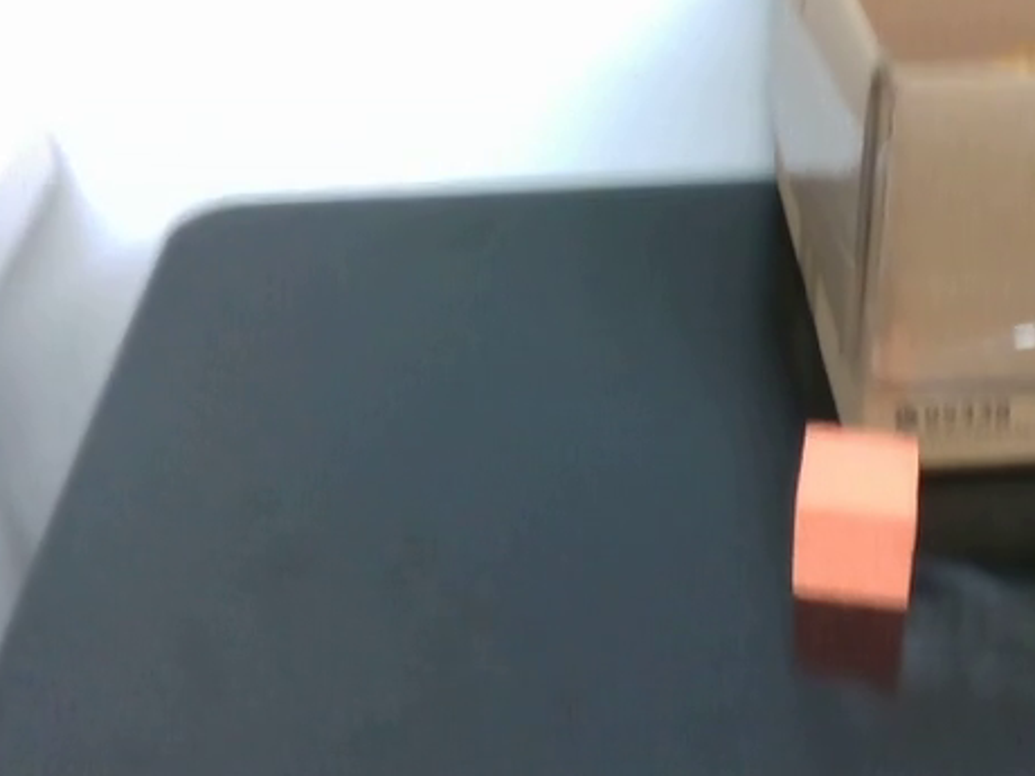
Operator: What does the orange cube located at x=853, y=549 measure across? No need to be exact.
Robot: 36 millimetres.
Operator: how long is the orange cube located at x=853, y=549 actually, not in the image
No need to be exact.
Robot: 79 millimetres.
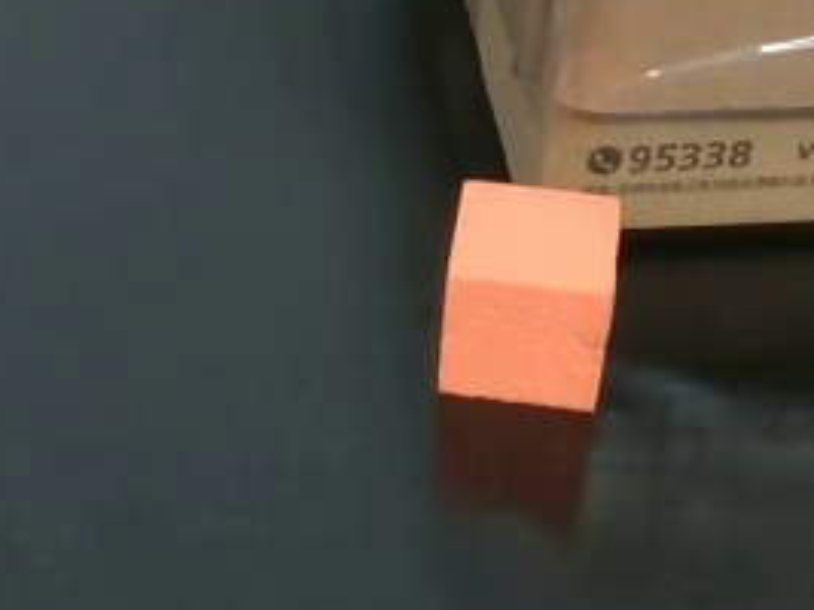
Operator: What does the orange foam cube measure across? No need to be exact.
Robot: 37 millimetres.
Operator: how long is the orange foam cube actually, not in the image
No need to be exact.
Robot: 75 millimetres.
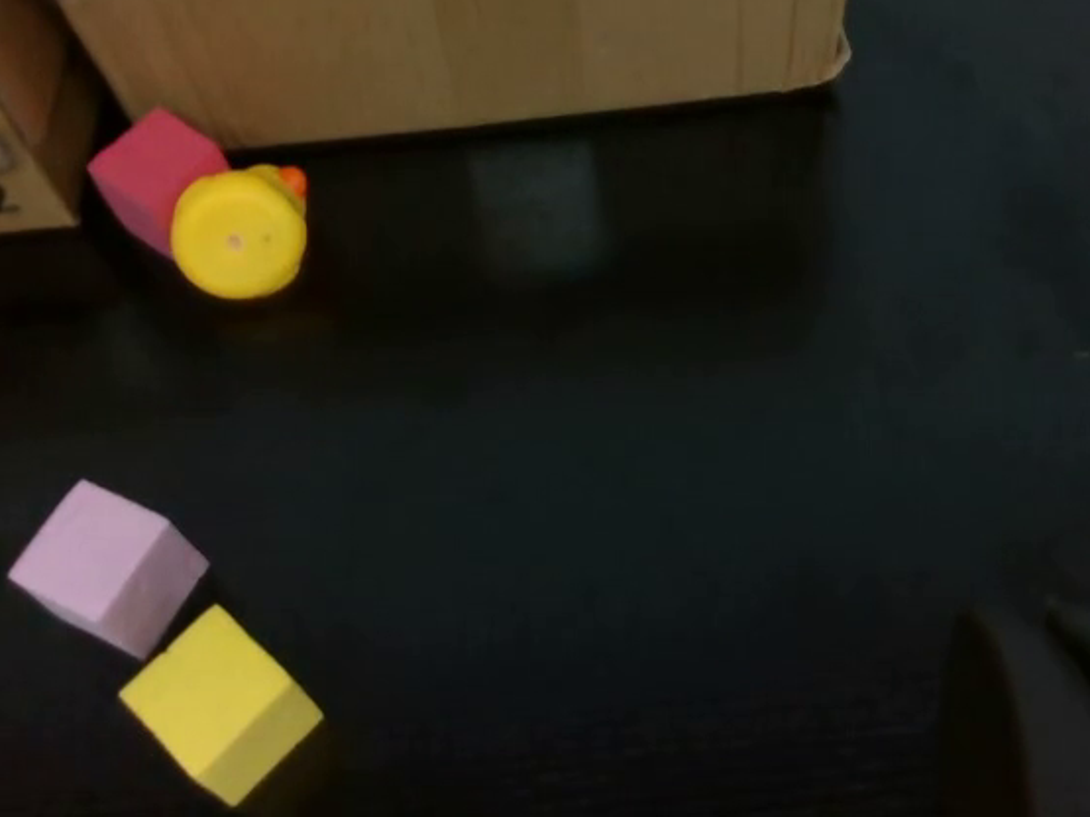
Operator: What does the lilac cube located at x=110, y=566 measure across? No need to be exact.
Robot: 48 millimetres.
